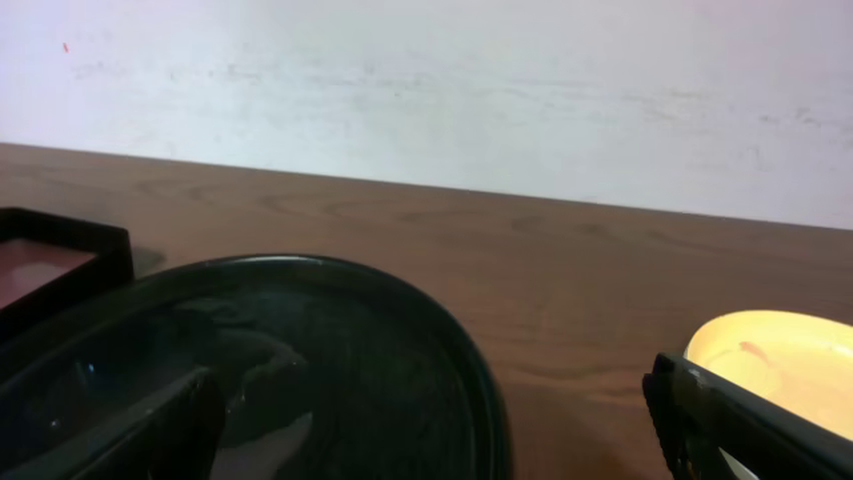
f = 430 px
Along the approach direction, how far is the black tray near (387, 375) past the fingertips? Answer in centimetres. Round it.
about 17 centimetres

Does the end effector have to travel left to line up with the black tray near (387, 375)?
yes

